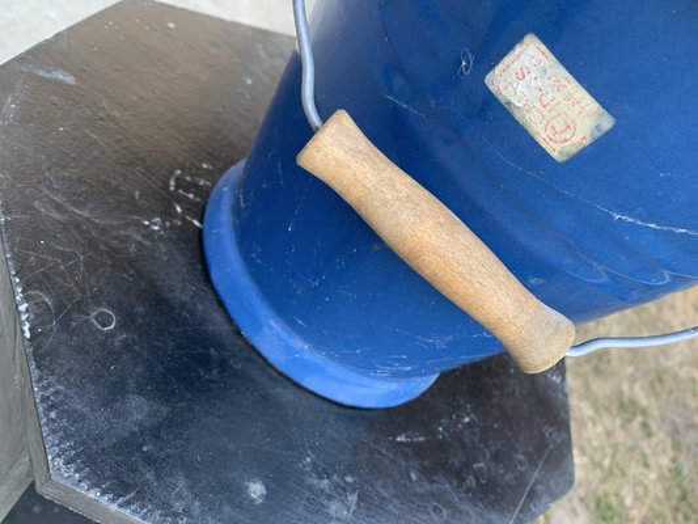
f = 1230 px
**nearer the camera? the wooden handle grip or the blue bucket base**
The wooden handle grip is the nearer one.

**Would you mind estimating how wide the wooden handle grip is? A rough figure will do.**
roughly 2 centimeters

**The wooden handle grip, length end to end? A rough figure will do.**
11 centimeters, roughly.

